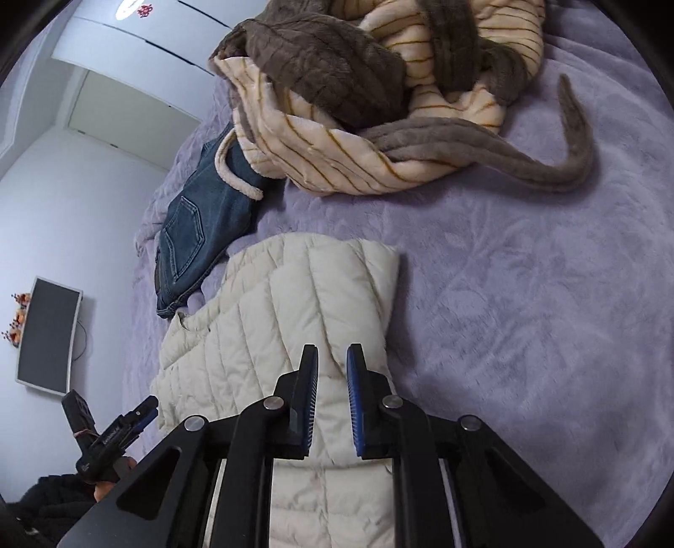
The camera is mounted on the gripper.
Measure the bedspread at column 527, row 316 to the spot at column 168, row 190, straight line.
Straight-line distance, the bedspread at column 527, row 316 to the spot at column 168, row 190: 42.3 in.
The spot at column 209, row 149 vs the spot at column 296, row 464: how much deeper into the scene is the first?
The camera's distance to the spot at column 209, row 149 is greater than its distance to the spot at column 296, row 464 by 9.6 in.
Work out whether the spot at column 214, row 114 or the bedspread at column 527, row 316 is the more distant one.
Between the spot at column 214, row 114 and the bedspread at column 527, row 316, the more distant from the lens is the spot at column 214, row 114.
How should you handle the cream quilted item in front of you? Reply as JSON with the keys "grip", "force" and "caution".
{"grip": "pinch a fold or edge of the fabric", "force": "gentle", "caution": "lift slowly so the fabric doesn't snag or tear"}
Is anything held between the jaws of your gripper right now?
No, the jaws are empty
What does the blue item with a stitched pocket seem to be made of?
Denim
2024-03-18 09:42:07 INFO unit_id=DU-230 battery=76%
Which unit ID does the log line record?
DU-230
